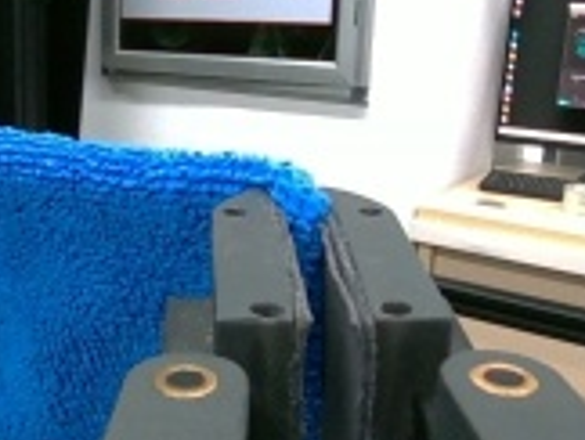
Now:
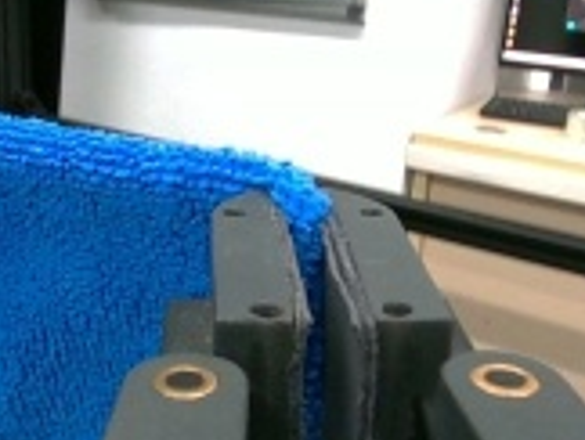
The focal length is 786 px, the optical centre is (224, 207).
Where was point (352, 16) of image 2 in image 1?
[355, 97]
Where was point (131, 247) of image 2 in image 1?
moved
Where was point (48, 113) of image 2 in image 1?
hidden
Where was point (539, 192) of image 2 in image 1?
[540, 264]
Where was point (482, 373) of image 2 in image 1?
on the gripper
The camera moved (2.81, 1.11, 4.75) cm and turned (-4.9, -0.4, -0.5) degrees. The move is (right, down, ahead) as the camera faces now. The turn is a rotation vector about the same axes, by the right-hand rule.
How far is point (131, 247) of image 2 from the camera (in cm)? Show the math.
Same point in image 1: it moved, so can't triangulate
Estimated depth ≈ 14.5 cm
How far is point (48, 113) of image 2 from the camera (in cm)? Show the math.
Same point in image 1: hidden, so can't triangulate
Estimated depth ≈ 150.8 cm
